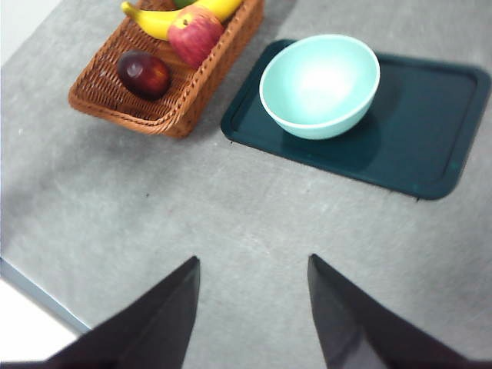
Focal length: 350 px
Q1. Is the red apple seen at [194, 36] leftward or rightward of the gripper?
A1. left

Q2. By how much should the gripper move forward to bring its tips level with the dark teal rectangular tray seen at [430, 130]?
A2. about 243mm

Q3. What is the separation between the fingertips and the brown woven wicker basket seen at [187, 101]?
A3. about 304mm

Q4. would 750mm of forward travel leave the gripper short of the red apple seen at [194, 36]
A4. no

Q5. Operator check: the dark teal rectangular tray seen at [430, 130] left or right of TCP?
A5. right

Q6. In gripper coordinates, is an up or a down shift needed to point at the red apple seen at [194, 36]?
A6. up

